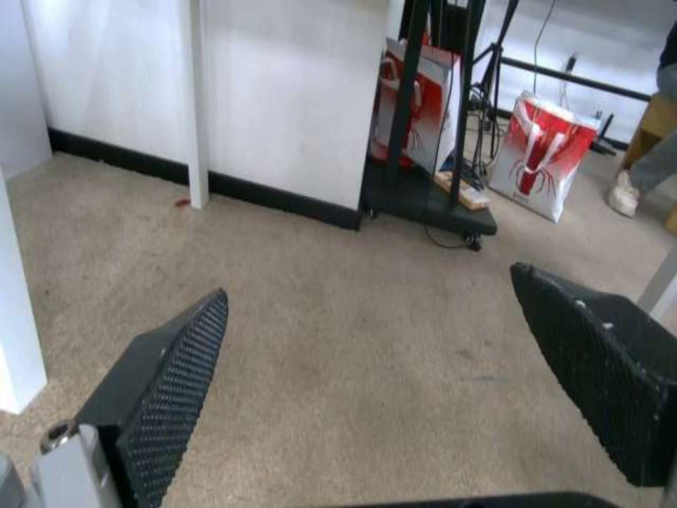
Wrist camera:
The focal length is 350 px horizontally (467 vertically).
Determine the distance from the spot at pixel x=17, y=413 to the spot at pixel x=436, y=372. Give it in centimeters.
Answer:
65
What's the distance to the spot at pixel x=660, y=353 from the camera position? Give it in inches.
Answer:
3
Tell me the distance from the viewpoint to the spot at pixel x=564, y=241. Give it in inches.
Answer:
49
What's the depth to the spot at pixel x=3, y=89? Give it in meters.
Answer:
0.80
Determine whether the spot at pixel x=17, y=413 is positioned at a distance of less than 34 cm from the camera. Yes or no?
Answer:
no
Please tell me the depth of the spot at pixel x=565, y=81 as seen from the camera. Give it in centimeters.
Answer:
254
